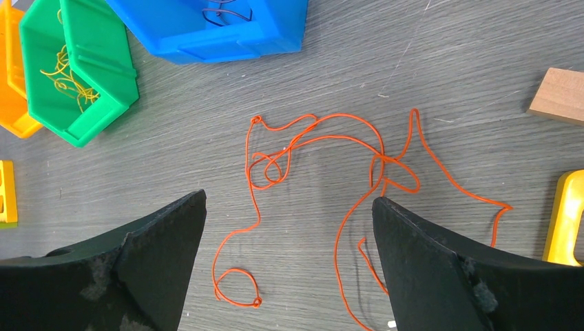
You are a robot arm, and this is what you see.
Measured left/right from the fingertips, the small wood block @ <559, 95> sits 15.2 cm right.
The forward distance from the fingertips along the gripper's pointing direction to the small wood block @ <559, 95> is 5.5 cm.
